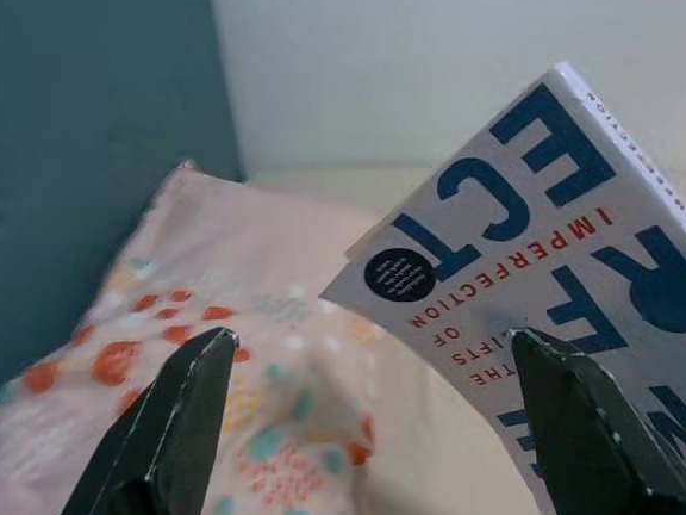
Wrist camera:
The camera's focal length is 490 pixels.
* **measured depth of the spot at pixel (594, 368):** 8.8 cm
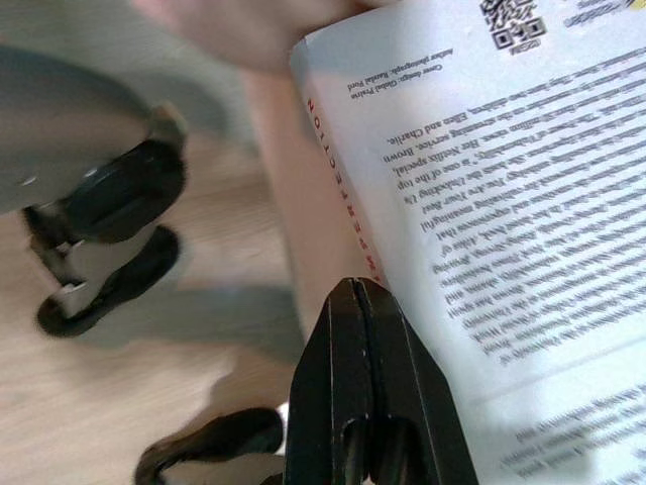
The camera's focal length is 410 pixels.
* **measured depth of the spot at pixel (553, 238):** 10.5 cm
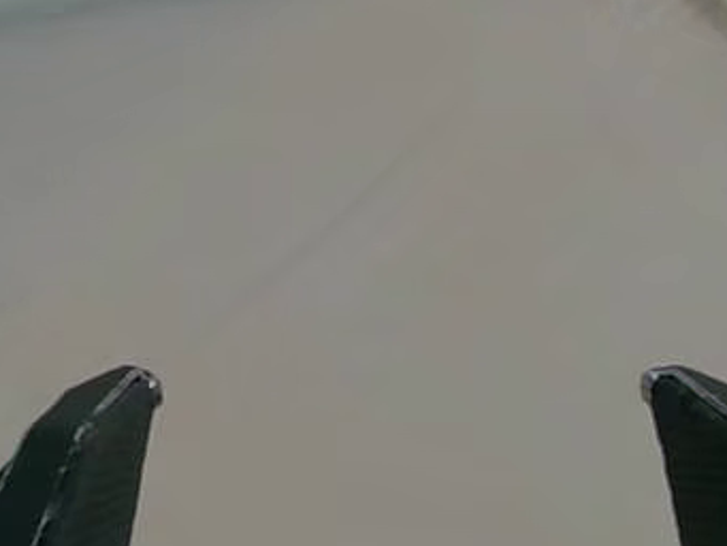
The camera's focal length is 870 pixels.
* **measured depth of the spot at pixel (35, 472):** 8.2 cm
